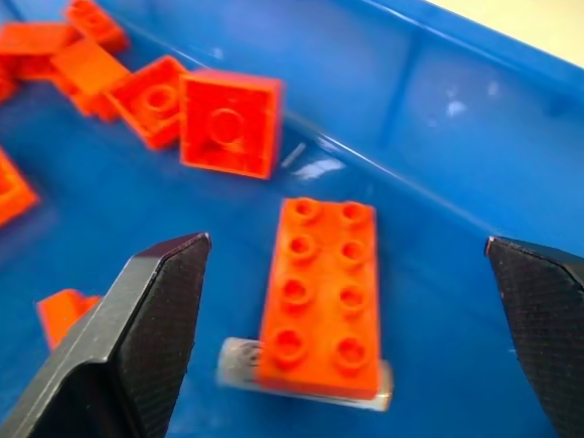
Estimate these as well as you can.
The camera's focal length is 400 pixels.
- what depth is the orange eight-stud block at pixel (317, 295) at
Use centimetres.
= 12.0
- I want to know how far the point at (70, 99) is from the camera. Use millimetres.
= 175
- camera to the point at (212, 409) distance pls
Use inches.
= 4.7
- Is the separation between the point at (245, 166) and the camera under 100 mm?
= No
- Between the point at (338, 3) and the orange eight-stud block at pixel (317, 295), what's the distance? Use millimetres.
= 95
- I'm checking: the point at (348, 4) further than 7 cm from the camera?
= Yes
